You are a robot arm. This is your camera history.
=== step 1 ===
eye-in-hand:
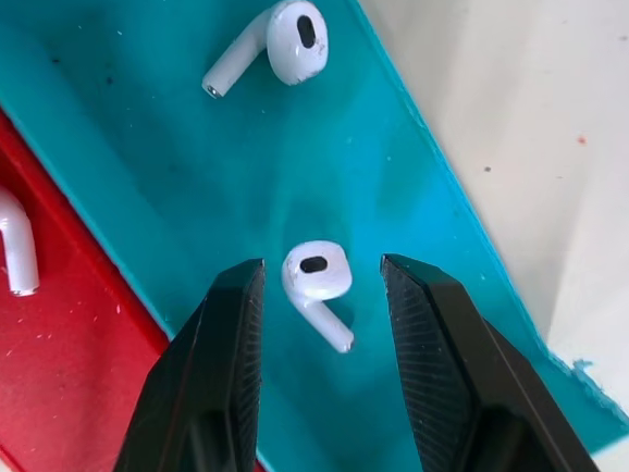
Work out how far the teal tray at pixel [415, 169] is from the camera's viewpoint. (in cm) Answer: 13.5
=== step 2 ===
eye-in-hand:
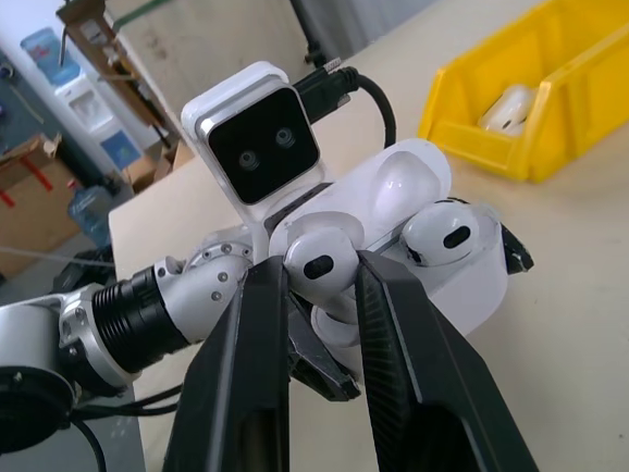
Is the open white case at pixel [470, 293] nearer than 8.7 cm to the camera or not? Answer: nope
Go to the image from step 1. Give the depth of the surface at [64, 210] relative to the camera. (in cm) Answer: 9.5
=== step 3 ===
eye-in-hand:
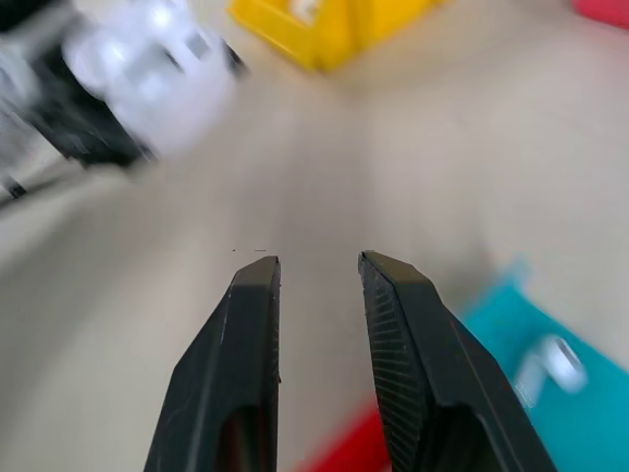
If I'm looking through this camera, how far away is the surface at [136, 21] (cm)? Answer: 15.8
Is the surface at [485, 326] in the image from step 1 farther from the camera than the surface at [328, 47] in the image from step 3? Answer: nope
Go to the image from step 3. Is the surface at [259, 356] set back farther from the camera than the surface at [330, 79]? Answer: nope
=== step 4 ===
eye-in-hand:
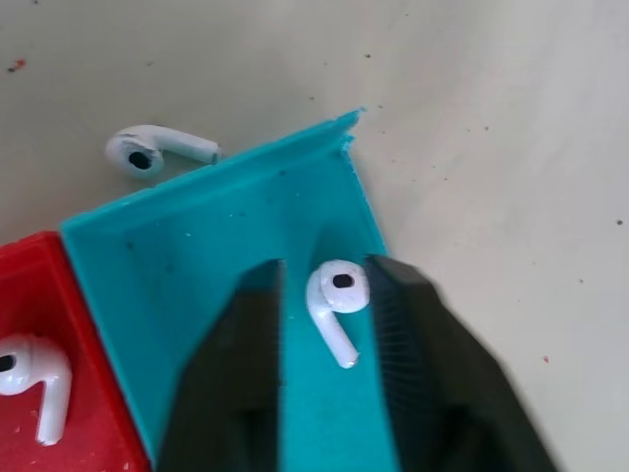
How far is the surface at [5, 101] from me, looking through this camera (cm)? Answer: 13.1
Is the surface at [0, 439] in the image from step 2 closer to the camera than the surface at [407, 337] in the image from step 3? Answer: nope
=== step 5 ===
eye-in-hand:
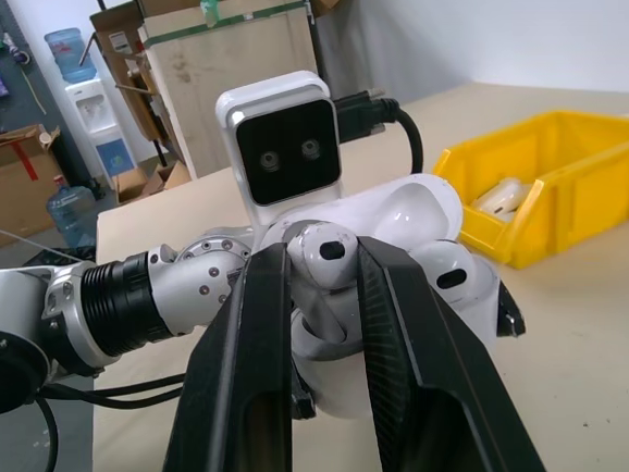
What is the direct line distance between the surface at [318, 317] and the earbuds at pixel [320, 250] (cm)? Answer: 1.7
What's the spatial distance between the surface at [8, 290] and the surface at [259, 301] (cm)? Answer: 22.1
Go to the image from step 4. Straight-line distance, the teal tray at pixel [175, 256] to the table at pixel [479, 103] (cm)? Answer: 11.5
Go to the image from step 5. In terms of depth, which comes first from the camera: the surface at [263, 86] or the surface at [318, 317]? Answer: surface at [318, 317]
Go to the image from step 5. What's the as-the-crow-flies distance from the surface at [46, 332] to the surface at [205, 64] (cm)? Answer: 97.7
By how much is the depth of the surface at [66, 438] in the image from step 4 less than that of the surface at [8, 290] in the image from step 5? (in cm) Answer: 9.3
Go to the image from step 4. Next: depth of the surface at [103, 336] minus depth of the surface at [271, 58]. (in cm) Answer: -3.8
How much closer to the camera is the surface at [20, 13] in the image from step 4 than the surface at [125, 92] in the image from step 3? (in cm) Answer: 2.8
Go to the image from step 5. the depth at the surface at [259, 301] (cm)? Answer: 7.1
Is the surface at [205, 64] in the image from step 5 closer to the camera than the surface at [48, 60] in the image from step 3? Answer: nope
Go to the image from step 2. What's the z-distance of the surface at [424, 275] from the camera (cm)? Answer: 12.7
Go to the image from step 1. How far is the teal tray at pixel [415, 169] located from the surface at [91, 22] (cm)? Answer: 10.3
